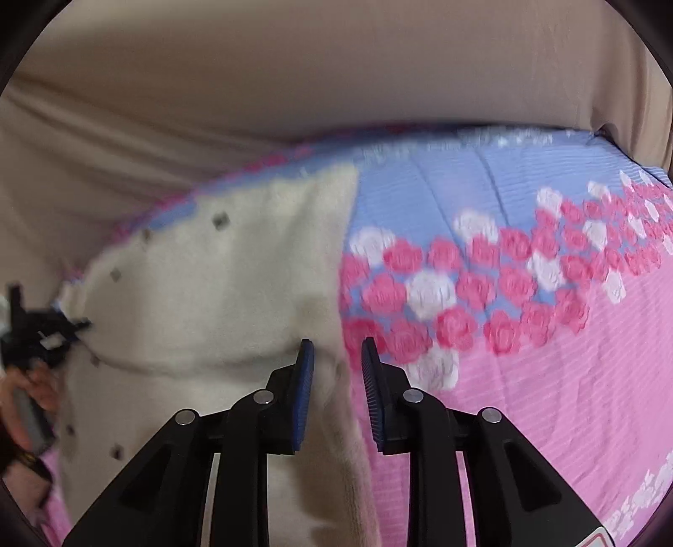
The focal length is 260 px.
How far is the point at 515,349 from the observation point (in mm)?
122

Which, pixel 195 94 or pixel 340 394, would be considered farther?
pixel 195 94

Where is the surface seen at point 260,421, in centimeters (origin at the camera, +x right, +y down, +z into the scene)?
(-2.3, 4.1, 6.8)

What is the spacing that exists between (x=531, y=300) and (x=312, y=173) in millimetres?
231

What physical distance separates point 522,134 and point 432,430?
1.060 ft

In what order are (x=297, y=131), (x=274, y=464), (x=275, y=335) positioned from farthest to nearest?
(x=297, y=131), (x=275, y=335), (x=274, y=464)

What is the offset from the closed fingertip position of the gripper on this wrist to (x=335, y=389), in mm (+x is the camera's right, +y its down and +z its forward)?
(-1, 21, 8)

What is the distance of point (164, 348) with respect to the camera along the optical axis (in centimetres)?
18.6

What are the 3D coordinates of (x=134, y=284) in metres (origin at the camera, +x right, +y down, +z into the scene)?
(-0.226, 0.000, 0.230)

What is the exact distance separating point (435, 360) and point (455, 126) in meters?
0.269

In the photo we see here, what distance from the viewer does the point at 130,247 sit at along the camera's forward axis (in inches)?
10.56

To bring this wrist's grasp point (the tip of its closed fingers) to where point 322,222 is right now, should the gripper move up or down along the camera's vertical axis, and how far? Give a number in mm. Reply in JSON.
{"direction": "up", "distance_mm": 85}

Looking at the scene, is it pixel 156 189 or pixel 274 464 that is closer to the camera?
pixel 274 464

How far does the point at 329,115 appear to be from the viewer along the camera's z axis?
0.283 meters

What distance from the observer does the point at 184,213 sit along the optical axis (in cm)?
29.8

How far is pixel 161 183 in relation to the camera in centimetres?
36.5

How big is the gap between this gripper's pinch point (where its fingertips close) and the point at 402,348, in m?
0.042

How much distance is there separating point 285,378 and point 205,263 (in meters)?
0.167

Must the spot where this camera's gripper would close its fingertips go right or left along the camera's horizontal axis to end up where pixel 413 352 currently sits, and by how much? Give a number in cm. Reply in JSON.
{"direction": "right", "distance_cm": 4.4}

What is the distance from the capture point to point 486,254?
6.44 inches

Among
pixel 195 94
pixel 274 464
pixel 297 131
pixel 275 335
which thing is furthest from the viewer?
pixel 297 131

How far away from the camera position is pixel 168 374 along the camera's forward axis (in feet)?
0.577

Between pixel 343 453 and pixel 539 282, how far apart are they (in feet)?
0.540

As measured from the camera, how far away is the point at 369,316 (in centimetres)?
16.4

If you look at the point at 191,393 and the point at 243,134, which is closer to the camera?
the point at 191,393

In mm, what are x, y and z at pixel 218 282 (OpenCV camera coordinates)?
(-98, -1, 204)

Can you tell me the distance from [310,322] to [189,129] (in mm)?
330
